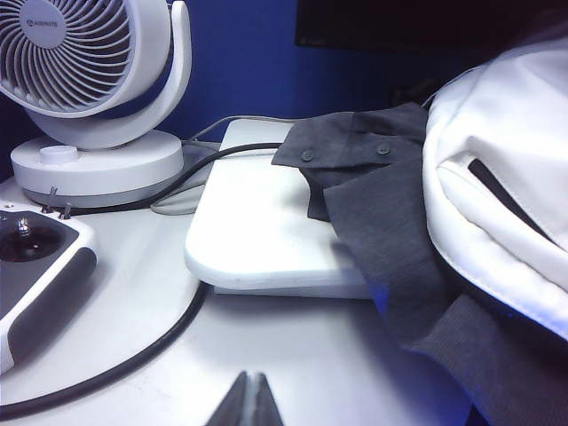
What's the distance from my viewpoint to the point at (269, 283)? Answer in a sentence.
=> The depth of the point at (269, 283) is 30.5 cm.
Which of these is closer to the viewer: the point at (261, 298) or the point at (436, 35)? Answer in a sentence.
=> Between the point at (261, 298) and the point at (436, 35), the one that comes first in depth is the point at (261, 298).
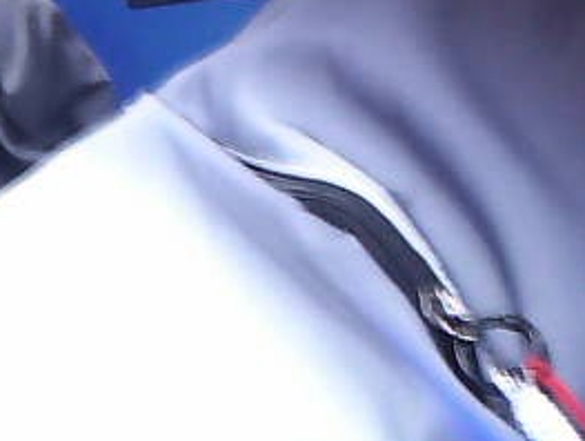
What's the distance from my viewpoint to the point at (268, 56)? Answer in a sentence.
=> The depth of the point at (268, 56) is 38.6 cm.
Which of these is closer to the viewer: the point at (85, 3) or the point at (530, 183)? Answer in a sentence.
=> Between the point at (85, 3) and the point at (530, 183), the one that comes first in depth is the point at (530, 183).
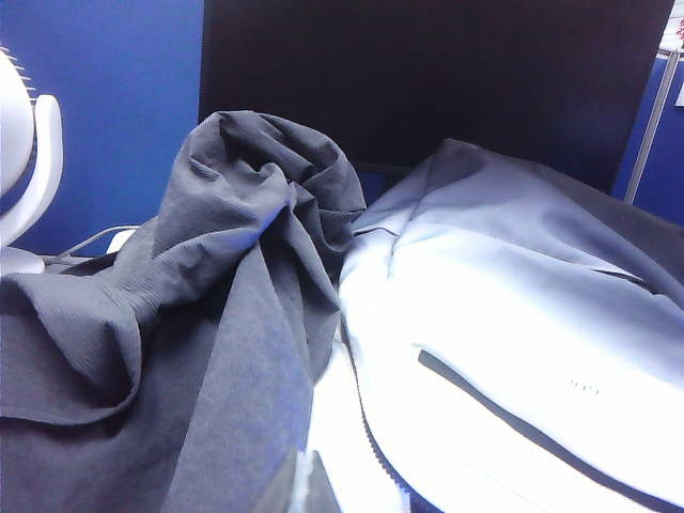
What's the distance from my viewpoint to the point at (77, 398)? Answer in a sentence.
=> The depth of the point at (77, 398) is 25.4 cm.
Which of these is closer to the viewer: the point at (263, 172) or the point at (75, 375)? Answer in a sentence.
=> Between the point at (263, 172) and the point at (75, 375), the one that comes first in depth is the point at (75, 375).
